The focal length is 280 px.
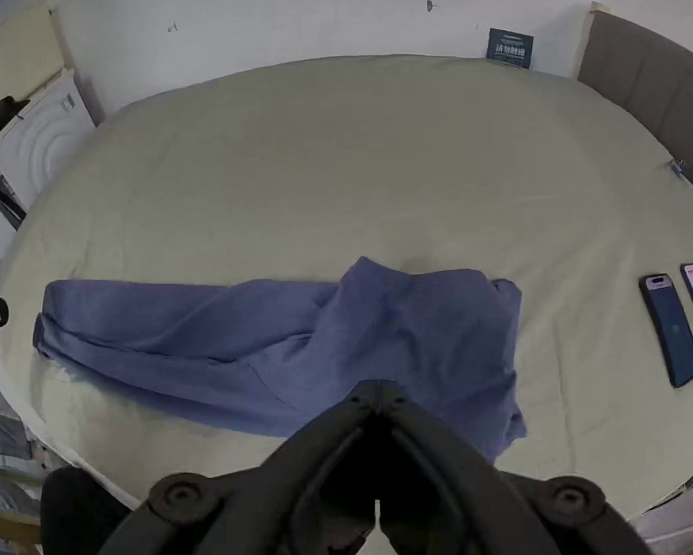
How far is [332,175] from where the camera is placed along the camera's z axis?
14.52 inches

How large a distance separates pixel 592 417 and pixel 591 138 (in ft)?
1.708

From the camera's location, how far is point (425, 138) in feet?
1.308

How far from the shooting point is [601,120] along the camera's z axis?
39.7 cm

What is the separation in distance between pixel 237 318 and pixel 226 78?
1008mm

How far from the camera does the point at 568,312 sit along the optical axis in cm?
22.3

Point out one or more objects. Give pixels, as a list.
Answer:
- cloth (266, 342)

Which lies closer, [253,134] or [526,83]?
[253,134]

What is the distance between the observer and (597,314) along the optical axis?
0.214 metres

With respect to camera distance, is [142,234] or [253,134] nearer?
[142,234]

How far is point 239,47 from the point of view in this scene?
2.560ft

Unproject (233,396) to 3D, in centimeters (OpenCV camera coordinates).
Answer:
(-9.3, 9.5, 20.6)

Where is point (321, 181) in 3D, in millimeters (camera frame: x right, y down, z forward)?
(-35, -128, 365)

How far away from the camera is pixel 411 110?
18.11 inches

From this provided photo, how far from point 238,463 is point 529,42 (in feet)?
4.277

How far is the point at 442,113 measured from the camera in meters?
0.445

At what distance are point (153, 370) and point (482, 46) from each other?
3.941ft

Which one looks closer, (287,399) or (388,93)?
(287,399)
